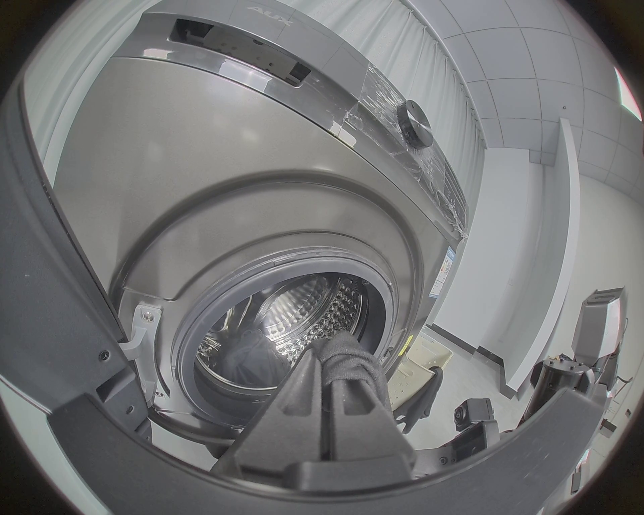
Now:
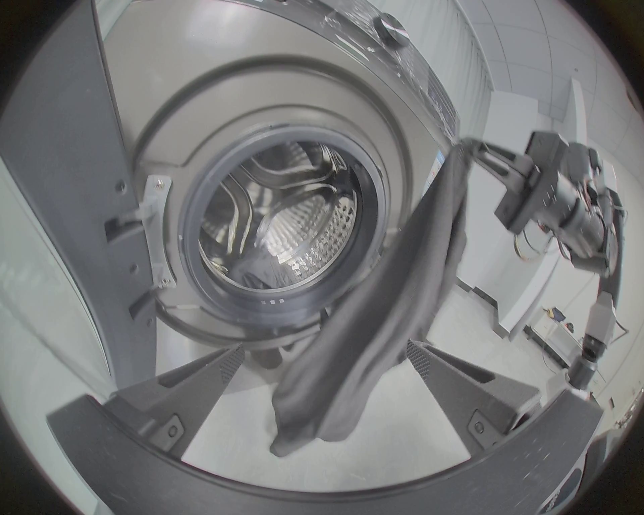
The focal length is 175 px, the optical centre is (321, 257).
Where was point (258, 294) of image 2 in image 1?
[252, 393]
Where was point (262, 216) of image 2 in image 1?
[263, 298]
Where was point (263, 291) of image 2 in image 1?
[258, 389]
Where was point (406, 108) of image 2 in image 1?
[421, 215]
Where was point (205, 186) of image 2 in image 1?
[199, 324]
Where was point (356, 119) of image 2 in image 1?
[369, 238]
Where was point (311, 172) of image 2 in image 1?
hidden
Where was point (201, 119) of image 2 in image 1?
[191, 251]
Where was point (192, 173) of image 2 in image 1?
[183, 310]
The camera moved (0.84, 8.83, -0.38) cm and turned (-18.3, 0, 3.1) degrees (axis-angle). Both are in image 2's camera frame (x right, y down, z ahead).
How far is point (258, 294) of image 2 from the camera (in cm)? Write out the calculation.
Same point in image 1: (252, 393)
Lens distortion: too large to triangulate
Depth ≈ 33.5 cm
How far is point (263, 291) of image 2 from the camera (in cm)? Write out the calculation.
Same point in image 1: (258, 389)
Lens distortion: too large to triangulate
Depth ≈ 35.1 cm
